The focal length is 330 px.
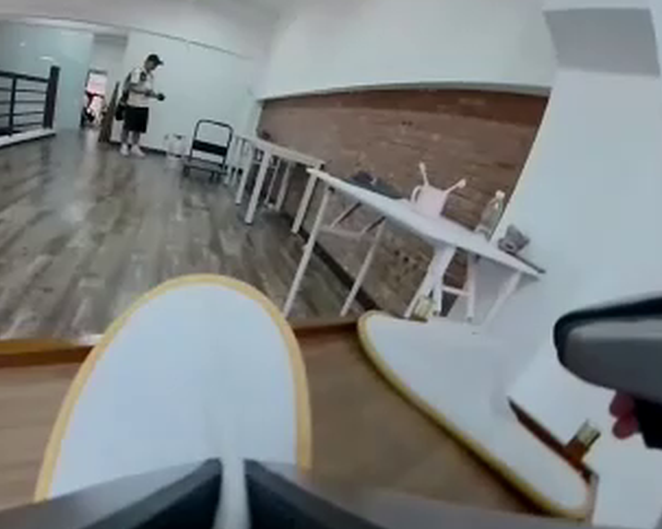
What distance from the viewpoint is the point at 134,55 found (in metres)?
4.173

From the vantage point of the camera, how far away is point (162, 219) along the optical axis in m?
2.351

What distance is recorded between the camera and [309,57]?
3609mm

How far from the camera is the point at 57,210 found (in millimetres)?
1766

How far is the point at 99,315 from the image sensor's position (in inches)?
42.63

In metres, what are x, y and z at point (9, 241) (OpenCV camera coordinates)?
(-1.673, -0.174, 1.221)

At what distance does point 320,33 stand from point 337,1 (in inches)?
16.52

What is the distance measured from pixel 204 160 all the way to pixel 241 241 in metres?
2.633

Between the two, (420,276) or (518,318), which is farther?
(420,276)

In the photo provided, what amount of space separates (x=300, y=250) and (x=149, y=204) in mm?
1402

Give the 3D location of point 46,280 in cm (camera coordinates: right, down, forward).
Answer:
(-124.5, 4.7, 110.9)

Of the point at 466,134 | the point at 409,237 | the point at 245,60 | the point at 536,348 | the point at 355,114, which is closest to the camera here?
the point at 536,348

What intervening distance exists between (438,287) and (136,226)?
2002 mm

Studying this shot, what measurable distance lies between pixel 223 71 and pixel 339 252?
419.7cm

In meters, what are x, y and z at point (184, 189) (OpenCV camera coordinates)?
(-1.645, -0.914, 3.525)

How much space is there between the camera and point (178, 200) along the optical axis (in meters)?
3.022

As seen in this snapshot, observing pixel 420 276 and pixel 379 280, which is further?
pixel 379 280

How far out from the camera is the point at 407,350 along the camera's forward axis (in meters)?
0.324

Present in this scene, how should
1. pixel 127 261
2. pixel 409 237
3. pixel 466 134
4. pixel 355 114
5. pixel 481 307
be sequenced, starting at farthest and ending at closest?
pixel 355 114
pixel 409 237
pixel 466 134
pixel 127 261
pixel 481 307

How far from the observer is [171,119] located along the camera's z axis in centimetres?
484.4

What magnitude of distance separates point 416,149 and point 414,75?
1.496ft

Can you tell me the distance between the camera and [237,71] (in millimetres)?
4986
